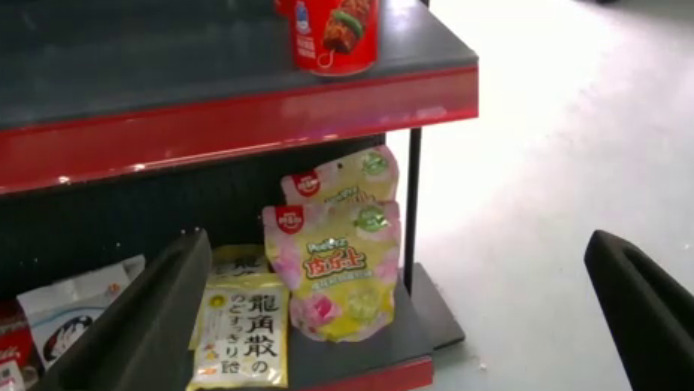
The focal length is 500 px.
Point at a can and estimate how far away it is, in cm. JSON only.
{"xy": [335, 20], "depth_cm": 33.7}
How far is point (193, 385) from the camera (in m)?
0.65
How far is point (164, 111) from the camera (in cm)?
33.7
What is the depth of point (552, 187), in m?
1.92
